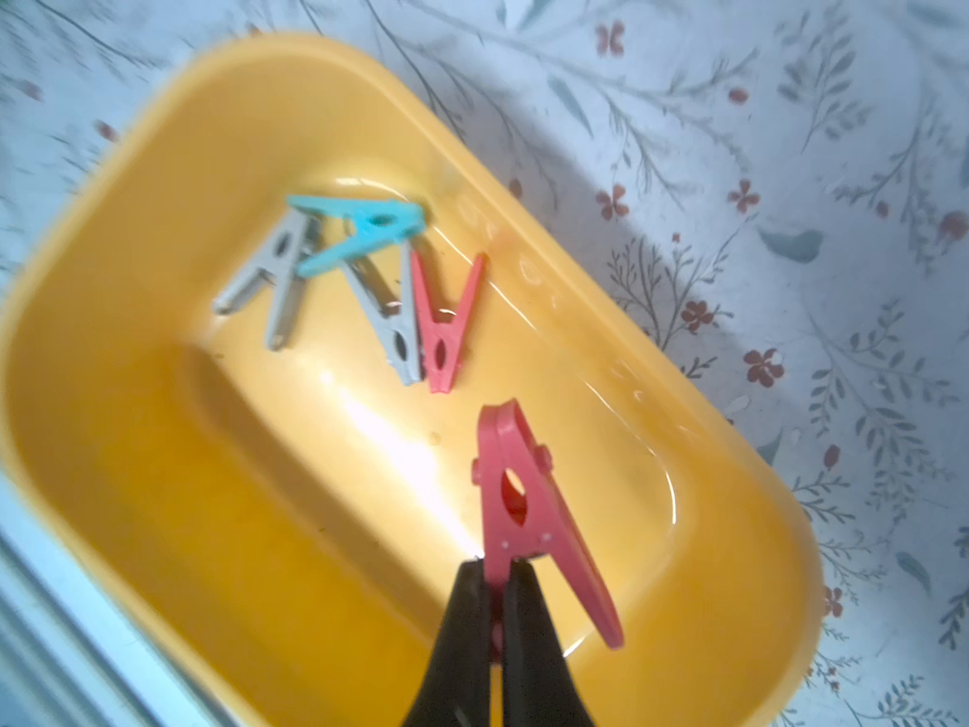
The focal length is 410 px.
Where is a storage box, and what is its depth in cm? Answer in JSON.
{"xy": [77, 352], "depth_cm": 13.8}
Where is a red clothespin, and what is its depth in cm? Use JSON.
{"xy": [519, 497], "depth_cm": 8.3}
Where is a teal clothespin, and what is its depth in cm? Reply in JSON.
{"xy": [369, 232], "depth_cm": 16.5}
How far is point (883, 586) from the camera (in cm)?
18.3
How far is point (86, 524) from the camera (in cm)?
12.9
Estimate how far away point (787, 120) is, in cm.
17.0
